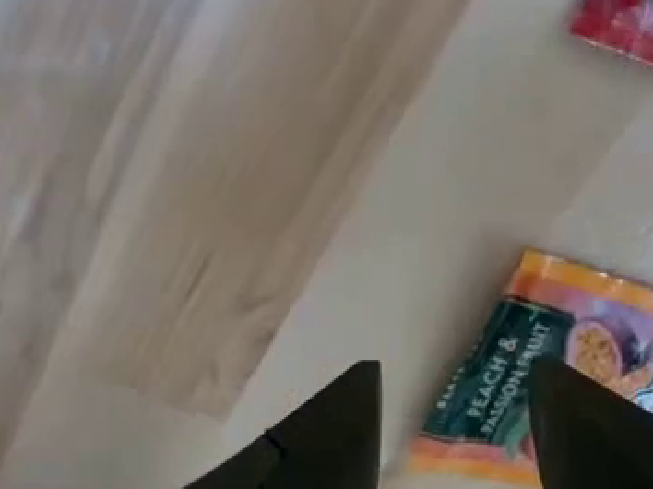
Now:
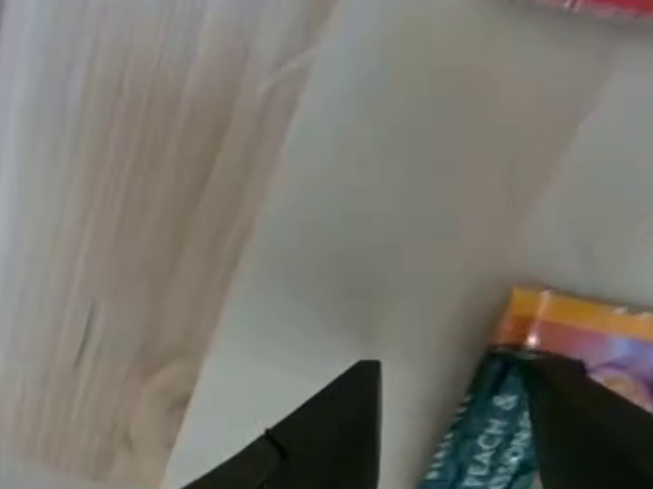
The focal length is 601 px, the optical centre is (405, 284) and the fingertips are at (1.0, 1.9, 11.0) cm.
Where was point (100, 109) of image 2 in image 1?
[252, 98]
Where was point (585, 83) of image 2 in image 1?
[620, 113]
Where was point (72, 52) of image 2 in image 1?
[242, 48]
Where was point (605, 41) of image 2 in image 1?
[639, 86]
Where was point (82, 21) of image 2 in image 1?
[256, 25]
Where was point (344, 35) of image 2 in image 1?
[453, 61]
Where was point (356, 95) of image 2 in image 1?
[452, 106]
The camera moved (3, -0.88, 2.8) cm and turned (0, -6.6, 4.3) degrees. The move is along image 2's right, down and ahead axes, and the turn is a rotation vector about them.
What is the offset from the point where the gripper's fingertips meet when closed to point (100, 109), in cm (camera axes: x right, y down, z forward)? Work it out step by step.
In image 1: (252, 98)
Lens distortion: small
Without the rotation = (252, 98) rotated by (0, 6.6, -4.3) degrees = (311, 112)
Parallax in x = 311 - 100 = 211 px
Pixels from centre = 311 - 405 = -94 px
Depth = (focal length · move right - pixels from centre · move ahead) / parallax = (601 · 3 - (-94) · 2.8) / 211 = (1803 - (-263.2)) / 211 = 2066.2 / 211 = 9.8 cm
Right of the camera = (x - centre x) · depth / focal length = (100 - 405) · 9.8 / 601 = -5.0 cm
Down from the camera = (y - centre y) · depth / focal length = (109 - 284) · 9.8 / 601 = -2.9 cm
From the fingertips = (right, down, depth) - fingertips = (-5.0, -2.9, 9.8) - (1.0, 1.9, 11.0) = (-6.0, -4.8, -1.2) cm
Is that point where the fingertips would close? no
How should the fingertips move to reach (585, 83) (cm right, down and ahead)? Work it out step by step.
In image 1: (620, 113)
Lens distortion: small
Without the rotation = (620, 113) rotated by (0, 6.6, -4.3) degrees = (687, 86)
Parallax in x = 687 - 585 = 102 px
Pixels from centre = 687 - 405 = 282 px
Depth = (focal length · move right - pixels from centre · move ahead) / parallax = (601 · 3 - 282 · 2.8) / 102 = (1803 - 789.6) / 102 = 1013.4 / 102 = 9.9 cm
Right of the camera = (x - centre x) · depth / focal length = (585 - 405) · 9.9 / 601 = 3.0 cm
Down from the camera = (y - centre y) · depth / focal length = (83 - 284) · 9.9 / 601 = -3.3 cm
From the fingertips = (right, down, depth) - fingertips = (3.0, -3.3, 9.9) - (1.0, 1.9, 11.0) = (2.0, -5.2, -1.1) cm
Is that point where the fingertips would close? no
